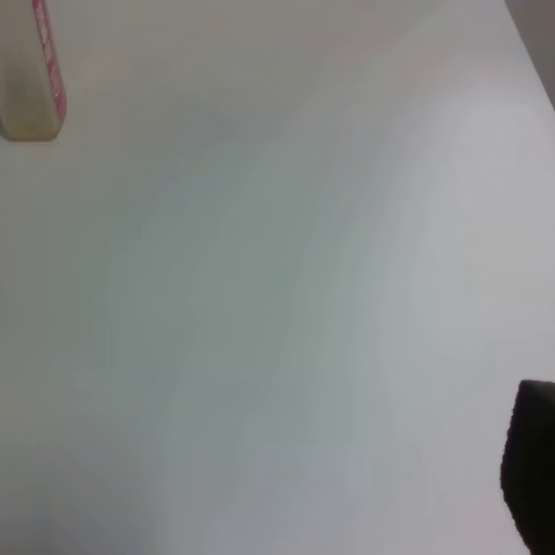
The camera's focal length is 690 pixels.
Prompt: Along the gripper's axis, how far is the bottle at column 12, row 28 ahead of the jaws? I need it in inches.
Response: 14.0

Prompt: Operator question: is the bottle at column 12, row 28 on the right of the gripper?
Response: Nope.

